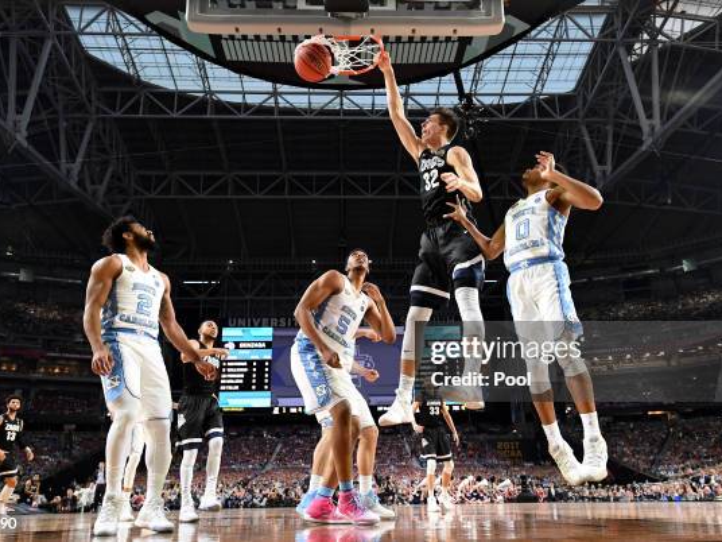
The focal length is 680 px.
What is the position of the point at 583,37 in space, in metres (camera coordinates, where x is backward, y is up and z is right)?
(-20.22, 6.84, 6.52)

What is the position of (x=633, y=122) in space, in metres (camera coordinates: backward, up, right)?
(-19.39, 4.17, 7.63)

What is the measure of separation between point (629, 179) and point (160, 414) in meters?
24.5

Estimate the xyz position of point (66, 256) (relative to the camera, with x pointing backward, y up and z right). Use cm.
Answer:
(-3170, 66, -1381)

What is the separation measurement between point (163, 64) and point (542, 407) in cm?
1891

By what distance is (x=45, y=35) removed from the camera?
54.4 feet

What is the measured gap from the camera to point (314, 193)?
25.4 metres

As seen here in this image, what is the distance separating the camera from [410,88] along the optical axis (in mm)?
21649

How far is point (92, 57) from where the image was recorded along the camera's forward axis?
20.4 meters

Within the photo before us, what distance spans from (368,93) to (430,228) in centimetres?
1750

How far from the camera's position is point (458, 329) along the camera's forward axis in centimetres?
2672

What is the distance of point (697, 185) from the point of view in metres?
26.7

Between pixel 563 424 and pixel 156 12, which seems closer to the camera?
pixel 156 12

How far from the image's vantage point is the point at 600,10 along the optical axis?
18606 mm

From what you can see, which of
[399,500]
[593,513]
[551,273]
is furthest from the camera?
[399,500]

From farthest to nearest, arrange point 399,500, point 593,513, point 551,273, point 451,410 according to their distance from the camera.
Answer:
point 451,410, point 399,500, point 593,513, point 551,273

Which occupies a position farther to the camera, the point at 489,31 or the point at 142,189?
the point at 142,189

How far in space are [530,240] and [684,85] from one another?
19.2 meters

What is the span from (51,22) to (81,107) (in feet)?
16.7

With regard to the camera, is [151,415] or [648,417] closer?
[151,415]

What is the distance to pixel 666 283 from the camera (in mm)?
32264

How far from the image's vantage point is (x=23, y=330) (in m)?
32.7

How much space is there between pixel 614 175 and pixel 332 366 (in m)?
18.6
